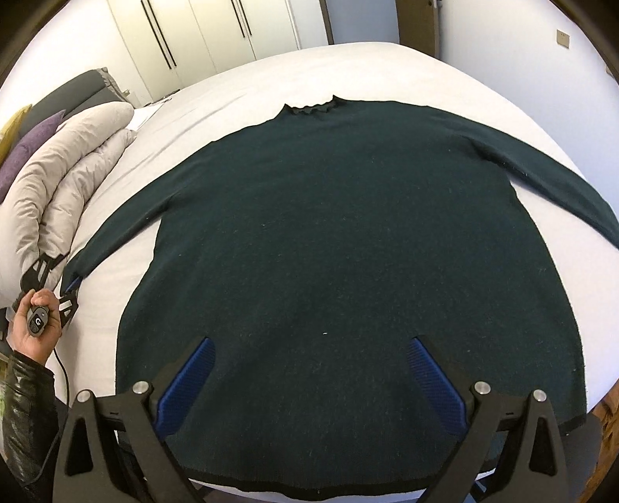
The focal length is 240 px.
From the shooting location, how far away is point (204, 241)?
256mm

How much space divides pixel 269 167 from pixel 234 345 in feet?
0.740

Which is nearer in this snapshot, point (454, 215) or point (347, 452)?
point (347, 452)

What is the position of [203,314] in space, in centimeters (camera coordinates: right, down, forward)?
(-9.7, 5.6, 20.0)

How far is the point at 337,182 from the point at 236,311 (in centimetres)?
16.9

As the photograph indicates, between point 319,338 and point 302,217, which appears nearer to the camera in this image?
point 319,338

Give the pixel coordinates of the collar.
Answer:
[309, 106]

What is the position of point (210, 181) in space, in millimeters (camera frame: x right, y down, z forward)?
(-147, -106, 330)

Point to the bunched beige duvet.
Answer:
(63, 180)

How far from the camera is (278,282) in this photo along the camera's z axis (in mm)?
201

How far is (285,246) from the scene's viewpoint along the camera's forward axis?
0.222 metres

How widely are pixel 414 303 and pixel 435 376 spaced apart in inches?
3.63

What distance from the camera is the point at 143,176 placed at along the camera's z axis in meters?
0.506

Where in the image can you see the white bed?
(445,75)

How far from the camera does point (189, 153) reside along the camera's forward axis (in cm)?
49.5

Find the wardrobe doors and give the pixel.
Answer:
[184, 32]

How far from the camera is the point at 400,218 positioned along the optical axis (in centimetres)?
21.1

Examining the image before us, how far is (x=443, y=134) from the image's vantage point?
27.1cm

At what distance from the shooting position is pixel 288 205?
0.827 feet

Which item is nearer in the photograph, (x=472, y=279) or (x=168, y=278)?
(x=472, y=279)

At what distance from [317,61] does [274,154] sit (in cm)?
87.3
